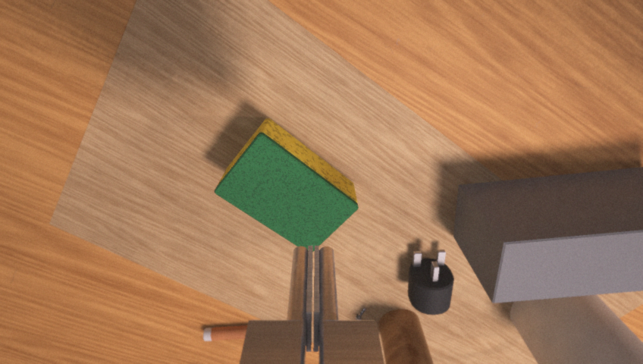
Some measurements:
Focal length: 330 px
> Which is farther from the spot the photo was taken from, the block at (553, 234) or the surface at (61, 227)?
The surface at (61, 227)
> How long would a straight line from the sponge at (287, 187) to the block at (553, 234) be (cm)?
Around 17.9 cm
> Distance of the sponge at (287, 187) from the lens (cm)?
Around 23.6 cm
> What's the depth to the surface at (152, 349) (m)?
Around 0.380 m
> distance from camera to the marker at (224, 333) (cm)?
Around 35.2 cm
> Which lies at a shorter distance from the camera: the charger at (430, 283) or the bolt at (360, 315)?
The charger
